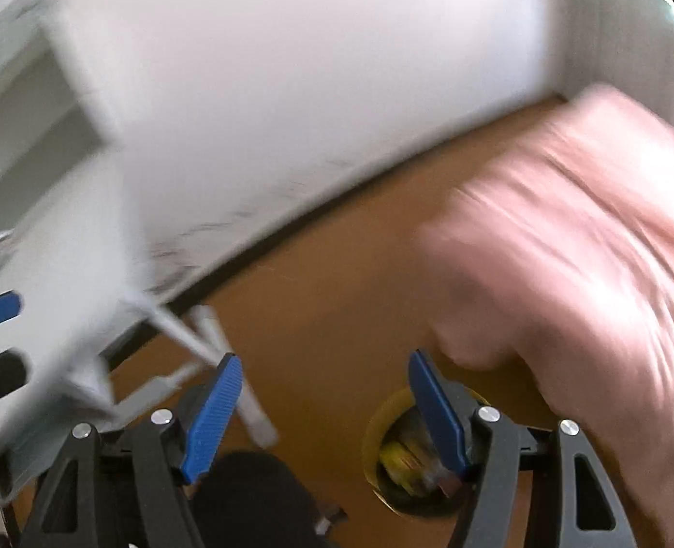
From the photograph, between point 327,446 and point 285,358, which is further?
point 285,358

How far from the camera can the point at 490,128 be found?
1.34 m

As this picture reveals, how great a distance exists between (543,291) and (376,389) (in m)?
0.49

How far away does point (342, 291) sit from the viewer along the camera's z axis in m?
0.88

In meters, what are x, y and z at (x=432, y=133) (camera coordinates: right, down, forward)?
(0.424, -0.623, 1.165)

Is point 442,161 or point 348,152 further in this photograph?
point 442,161

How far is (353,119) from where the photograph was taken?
0.91 meters

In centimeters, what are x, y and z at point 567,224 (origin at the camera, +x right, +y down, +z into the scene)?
(40.3, -8.9, 39.7)

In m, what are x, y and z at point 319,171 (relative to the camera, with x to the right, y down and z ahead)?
(-0.058, -0.346, 0.965)

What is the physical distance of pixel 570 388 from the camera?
316mm

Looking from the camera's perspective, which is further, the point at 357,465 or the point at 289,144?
the point at 289,144

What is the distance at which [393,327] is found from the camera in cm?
78.6

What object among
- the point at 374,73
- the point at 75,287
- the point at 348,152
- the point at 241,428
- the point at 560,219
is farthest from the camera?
the point at 348,152

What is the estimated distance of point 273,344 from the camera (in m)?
0.81

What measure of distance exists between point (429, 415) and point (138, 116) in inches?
30.85

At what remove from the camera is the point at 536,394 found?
586mm

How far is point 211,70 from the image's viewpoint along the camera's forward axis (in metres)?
0.56

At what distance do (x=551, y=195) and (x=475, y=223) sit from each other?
20.5 cm

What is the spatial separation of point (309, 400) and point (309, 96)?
850 mm

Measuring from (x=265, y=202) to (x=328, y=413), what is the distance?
655mm

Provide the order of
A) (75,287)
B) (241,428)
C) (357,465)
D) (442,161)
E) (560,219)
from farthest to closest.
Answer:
(442,161) > (241,428) > (357,465) > (560,219) > (75,287)

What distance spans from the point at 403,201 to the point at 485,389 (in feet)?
2.35

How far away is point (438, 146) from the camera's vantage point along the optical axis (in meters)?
1.26
